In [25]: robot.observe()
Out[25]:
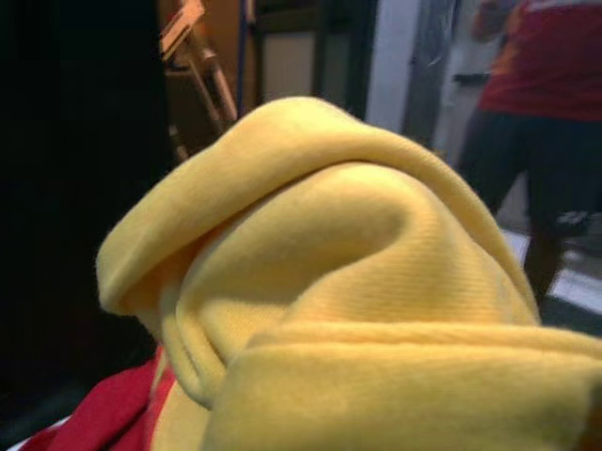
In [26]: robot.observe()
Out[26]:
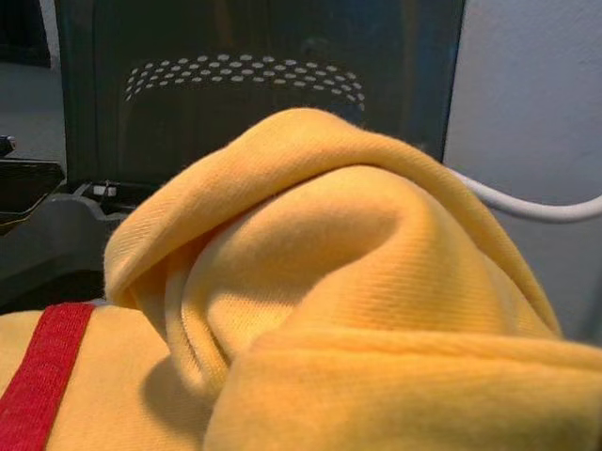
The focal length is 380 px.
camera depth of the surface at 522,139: 46.5 centimeters
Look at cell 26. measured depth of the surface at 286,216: 6.2 centimeters
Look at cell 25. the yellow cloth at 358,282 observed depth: 5.5 centimeters
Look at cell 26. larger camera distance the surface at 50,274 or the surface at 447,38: the surface at 50,274
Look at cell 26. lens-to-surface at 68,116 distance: 43.3 centimeters
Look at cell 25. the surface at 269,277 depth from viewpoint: 6.4 centimeters
